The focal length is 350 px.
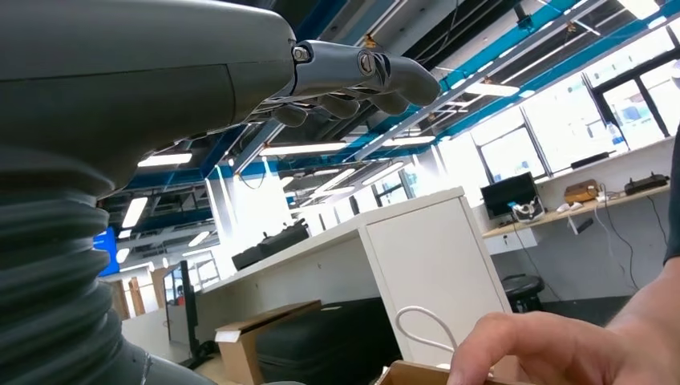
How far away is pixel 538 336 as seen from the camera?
173 mm

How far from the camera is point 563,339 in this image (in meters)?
0.178

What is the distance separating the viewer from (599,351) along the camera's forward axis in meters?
0.181
